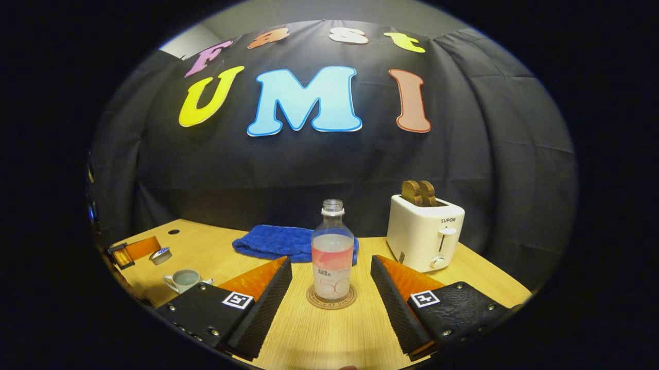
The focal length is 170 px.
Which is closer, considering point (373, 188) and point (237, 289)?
point (237, 289)

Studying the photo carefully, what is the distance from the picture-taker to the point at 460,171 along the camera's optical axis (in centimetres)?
49.5

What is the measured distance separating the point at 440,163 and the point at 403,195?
0.866ft

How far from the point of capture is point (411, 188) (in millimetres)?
345

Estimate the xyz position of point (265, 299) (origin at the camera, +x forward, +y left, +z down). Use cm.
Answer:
(7.0, 3.9, 7.5)

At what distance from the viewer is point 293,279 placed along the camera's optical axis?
0.285 m

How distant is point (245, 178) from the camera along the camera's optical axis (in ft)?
1.579

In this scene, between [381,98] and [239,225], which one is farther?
[239,225]

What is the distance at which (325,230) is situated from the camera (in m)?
0.203

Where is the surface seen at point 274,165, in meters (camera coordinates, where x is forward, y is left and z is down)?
(0.477, 0.170, -0.083)

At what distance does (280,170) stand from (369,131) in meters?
0.309

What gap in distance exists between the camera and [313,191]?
494 millimetres

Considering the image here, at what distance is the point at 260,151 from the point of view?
1.533 ft

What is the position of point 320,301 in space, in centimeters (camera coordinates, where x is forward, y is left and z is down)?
(21.8, 1.7, 22.1)

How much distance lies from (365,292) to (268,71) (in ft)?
2.667

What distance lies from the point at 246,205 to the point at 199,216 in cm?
27.4

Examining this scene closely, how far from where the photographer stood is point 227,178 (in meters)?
0.480

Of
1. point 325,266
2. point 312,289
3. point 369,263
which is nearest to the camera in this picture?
point 325,266

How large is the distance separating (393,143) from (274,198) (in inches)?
16.89

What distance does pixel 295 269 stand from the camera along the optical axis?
1.075ft

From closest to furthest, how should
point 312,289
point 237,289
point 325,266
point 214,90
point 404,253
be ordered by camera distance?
1. point 237,289
2. point 325,266
3. point 312,289
4. point 404,253
5. point 214,90

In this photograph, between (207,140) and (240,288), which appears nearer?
(240,288)

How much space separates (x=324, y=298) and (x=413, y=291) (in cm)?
20.4
